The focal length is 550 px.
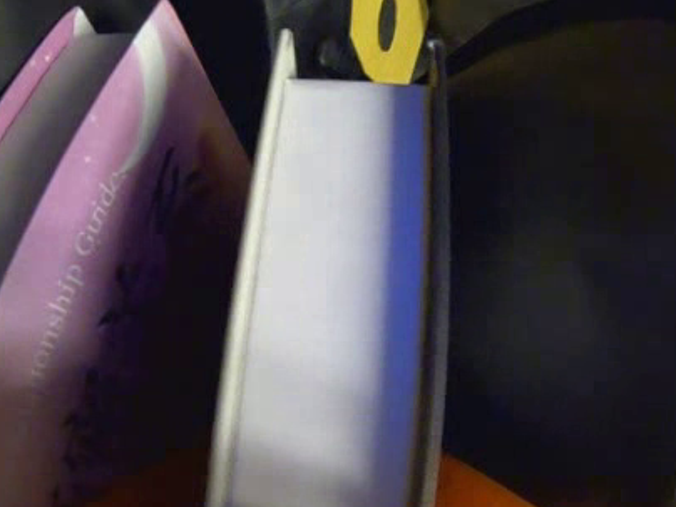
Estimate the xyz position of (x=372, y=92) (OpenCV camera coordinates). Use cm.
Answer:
(0.8, -4.2, 11.8)

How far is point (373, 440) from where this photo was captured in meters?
0.092

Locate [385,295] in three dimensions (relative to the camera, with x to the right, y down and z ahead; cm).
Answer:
(0.9, 0.9, 10.3)

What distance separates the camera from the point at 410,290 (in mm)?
102

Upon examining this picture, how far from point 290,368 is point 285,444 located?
0.016m

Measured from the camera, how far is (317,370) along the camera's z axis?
0.098 m

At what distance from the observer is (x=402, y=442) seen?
0.092m

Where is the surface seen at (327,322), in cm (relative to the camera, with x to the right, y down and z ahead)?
(-0.2, 1.5, 10.2)

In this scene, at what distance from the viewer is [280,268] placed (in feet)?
0.347

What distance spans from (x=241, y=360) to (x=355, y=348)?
2.1cm

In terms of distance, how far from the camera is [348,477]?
0.089 metres

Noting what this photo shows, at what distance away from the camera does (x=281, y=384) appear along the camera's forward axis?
9.7 centimetres

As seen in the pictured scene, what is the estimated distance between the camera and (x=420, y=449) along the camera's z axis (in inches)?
3.56

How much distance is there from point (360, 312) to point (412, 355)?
14mm

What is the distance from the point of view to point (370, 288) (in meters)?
0.104
